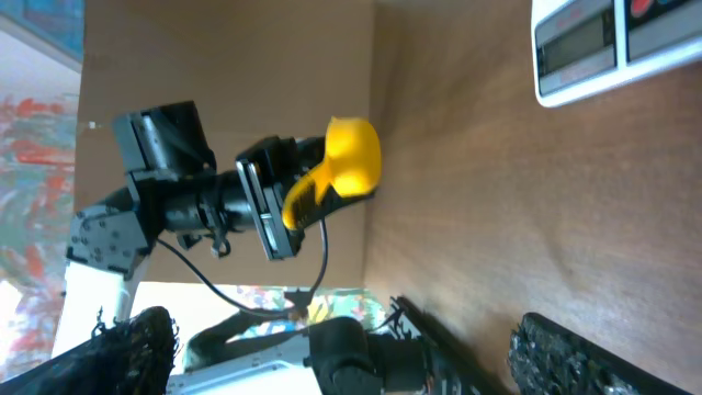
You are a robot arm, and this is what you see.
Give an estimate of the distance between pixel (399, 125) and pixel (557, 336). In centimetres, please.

They're about 64.6 cm apart.

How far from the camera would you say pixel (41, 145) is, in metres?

Close to 1.903 m.

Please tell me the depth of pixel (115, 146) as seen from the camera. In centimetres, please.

It's about 91.2 cm away.

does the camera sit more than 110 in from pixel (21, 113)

no

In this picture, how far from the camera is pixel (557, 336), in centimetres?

Around 7.7 cm.

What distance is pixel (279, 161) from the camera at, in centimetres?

Maybe 31.5 cm.

